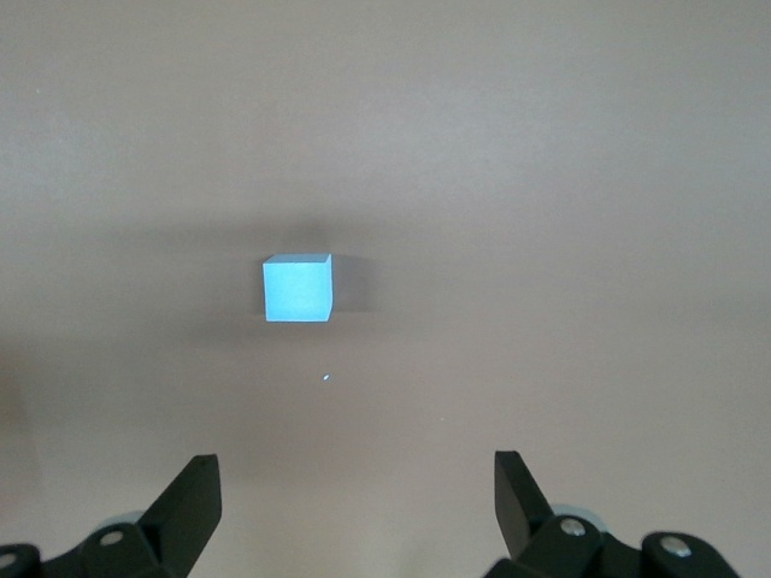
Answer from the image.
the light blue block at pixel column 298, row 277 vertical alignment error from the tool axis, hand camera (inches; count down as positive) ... -1.5
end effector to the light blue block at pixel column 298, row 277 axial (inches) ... 11.6
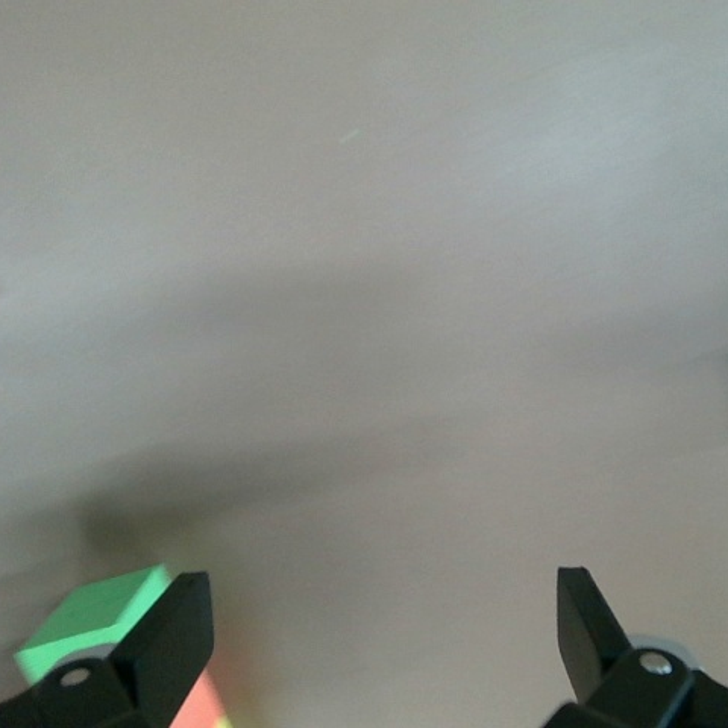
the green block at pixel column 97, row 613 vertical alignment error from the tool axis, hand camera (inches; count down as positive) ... 4.2
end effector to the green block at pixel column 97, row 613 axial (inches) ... 6.7
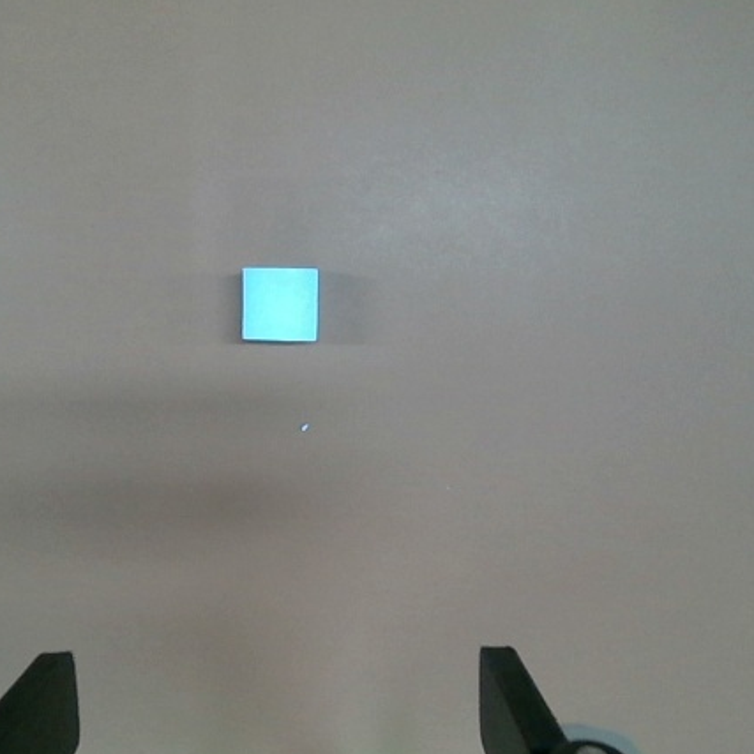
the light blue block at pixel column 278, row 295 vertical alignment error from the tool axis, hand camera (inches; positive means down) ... -4.2
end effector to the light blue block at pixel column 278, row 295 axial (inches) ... 16.0
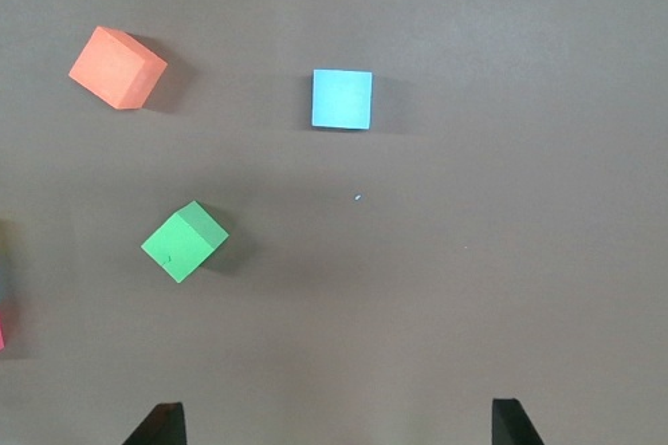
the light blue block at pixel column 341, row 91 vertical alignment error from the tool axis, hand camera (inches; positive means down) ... -5.9
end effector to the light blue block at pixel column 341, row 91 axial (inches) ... 15.6
